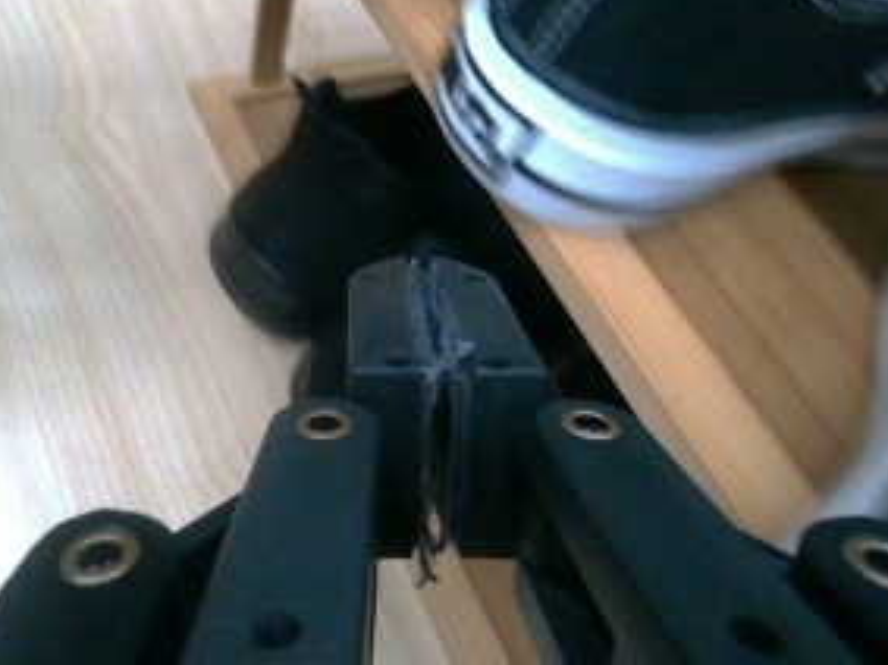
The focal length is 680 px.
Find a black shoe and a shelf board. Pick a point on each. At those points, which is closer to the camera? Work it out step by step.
Black shoe: pixel (321, 218), depth ≈ 27.5 cm
Shelf board: pixel (720, 302), depth ≈ 16.2 cm
Comparison: 16.2 < 27.5
Answer: shelf board
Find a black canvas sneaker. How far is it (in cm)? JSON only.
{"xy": [682, 54], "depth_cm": 13.5}
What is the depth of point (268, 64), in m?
0.407
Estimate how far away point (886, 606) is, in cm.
5.1
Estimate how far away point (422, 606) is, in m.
0.292
